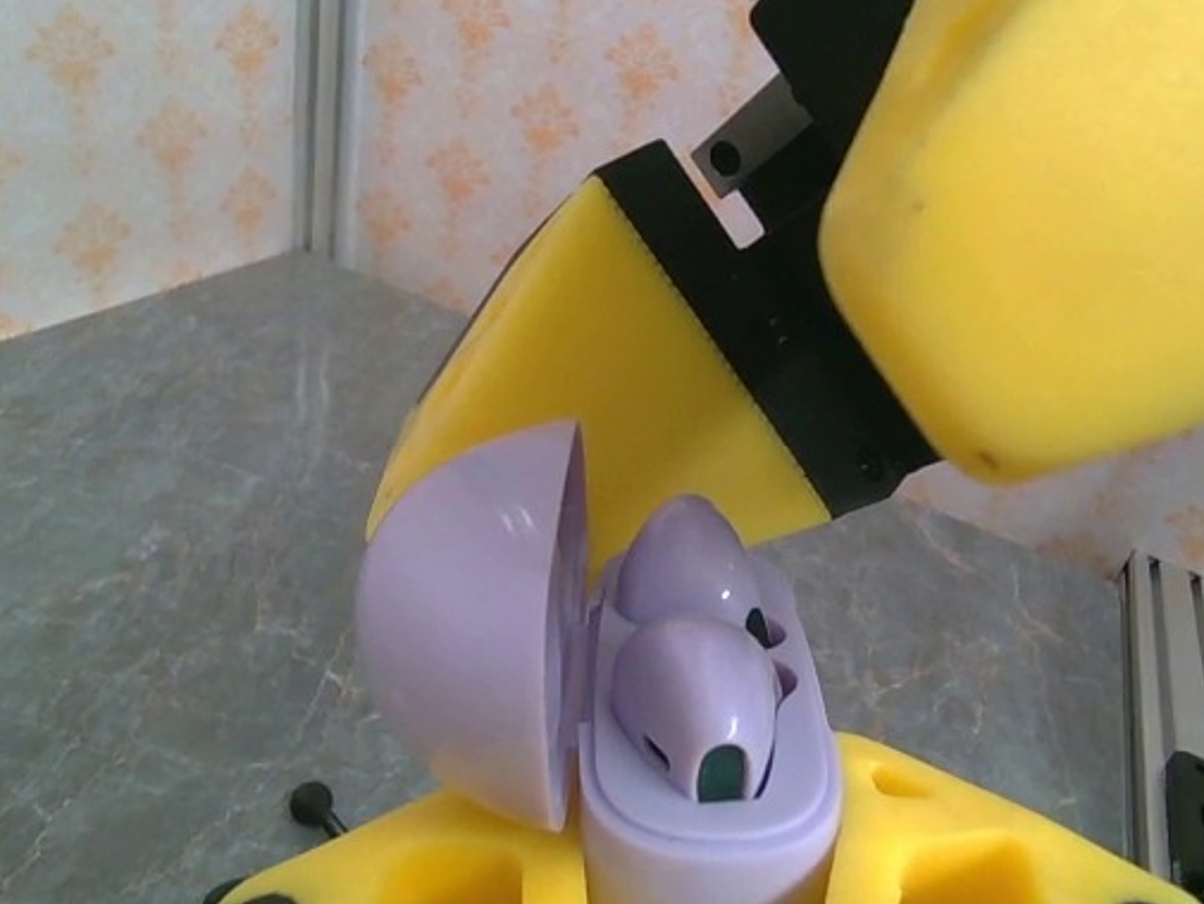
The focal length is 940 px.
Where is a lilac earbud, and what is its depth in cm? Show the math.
Pixel: (692, 683)
Opposite edges: (687, 794), (701, 618)
Span in pixels = sqrt((701 - 687)^2 + (794 - 618)^2) = 177 px
Physical span ≈ 1.3 cm
Depth = focal length * physical span / span in pixels = 940 * 1.3 / 177 = 6.9 cm
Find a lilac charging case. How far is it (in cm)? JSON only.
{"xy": [487, 647], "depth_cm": 6.1}
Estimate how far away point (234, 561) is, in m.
0.467
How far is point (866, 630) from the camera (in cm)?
53.7
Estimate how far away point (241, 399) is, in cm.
58.7
